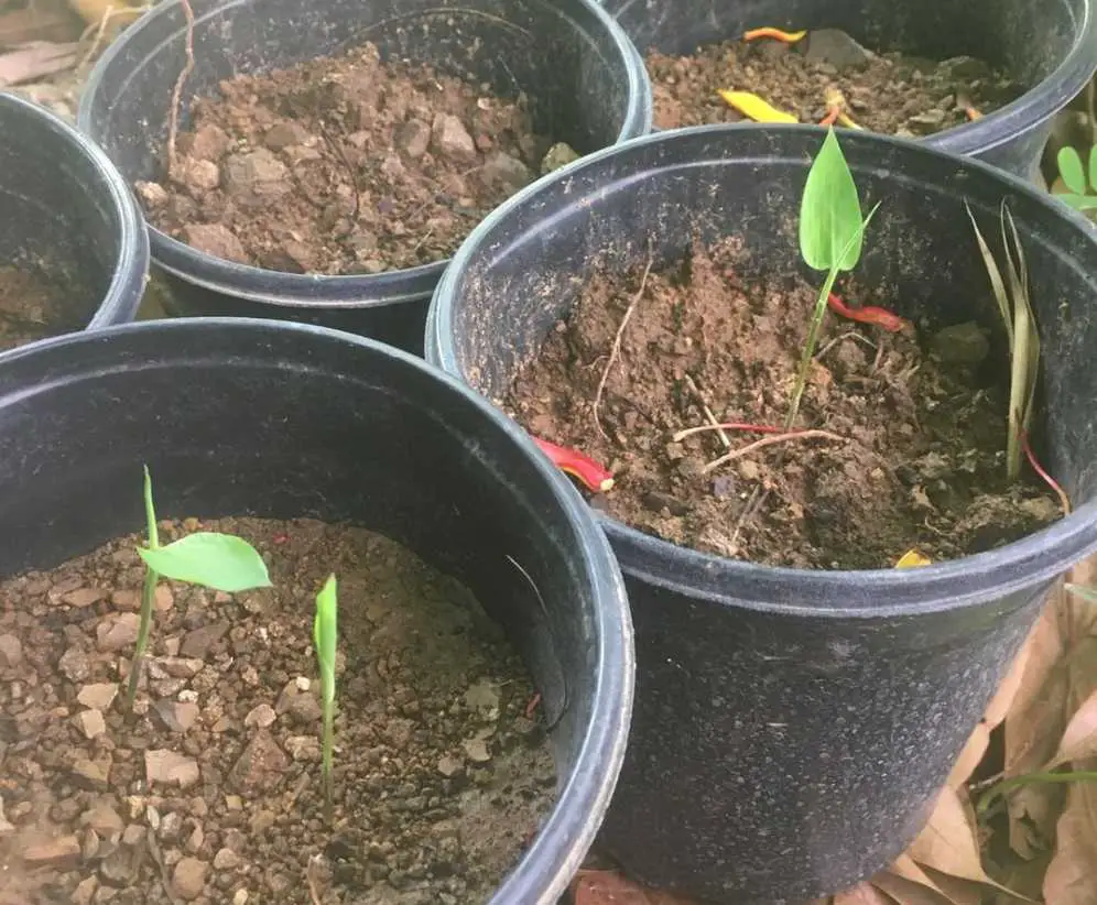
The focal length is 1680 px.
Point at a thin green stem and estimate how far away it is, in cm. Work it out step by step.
Position in the image: (145, 596)
Opposite edges: (130, 710), (148, 466)
Apparent span = sqrt((148 - 130)**2 + (710 - 466)**2) = 245 px
Actual span ~ 7.4 cm
Depth = focal length * actual span / apparent span = 1680 * 7.4 / 245 = 50.7 cm
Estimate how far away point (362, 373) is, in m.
0.528
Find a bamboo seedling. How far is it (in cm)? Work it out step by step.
Position in the image: (826, 241)
Opposite edges: (791, 428), (833, 129)
Apparent span = sqrt((833 - 791)**2 + (428 - 129)**2) = 302 px
Actual span ~ 10.4 cm
Depth = focal length * actual span / apparent span = 1680 * 10.4 / 302 = 57.9 cm
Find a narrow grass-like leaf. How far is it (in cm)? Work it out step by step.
Position in the image: (1013, 330)
Opposite edges: (1002, 203), (1020, 473)
Apparent span = sqrt((1020 - 1002)**2 + (473 - 203)**2) = 271 px
Actual span ~ 9.8 cm
Depth = focal length * actual span / apparent span = 1680 * 9.8 / 271 = 60.8 cm
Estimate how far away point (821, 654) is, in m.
0.521
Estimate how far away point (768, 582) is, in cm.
50.5
